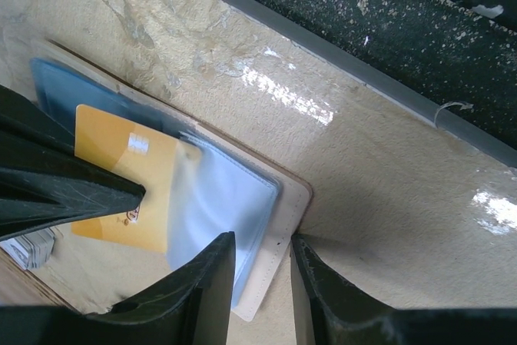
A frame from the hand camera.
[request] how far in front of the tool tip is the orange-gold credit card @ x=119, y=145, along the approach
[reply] 31 millimeters.
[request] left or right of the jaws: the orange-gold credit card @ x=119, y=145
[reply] Left.
